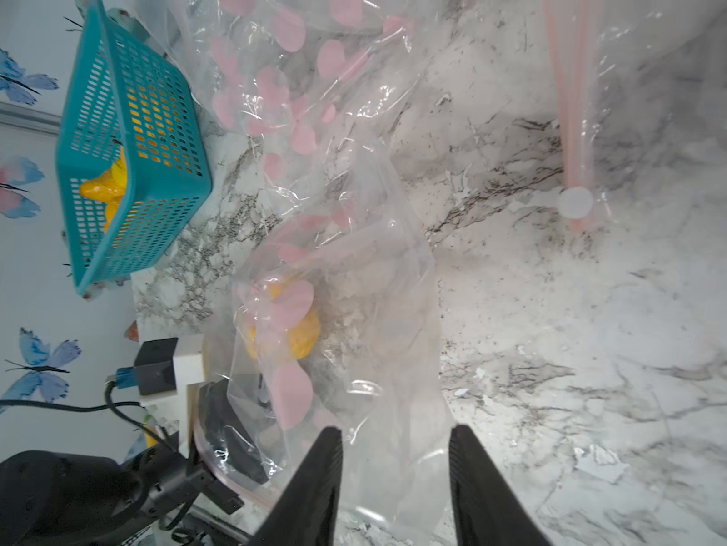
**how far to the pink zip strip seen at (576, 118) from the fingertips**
7.7 in.

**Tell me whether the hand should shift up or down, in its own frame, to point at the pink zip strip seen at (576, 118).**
Up.

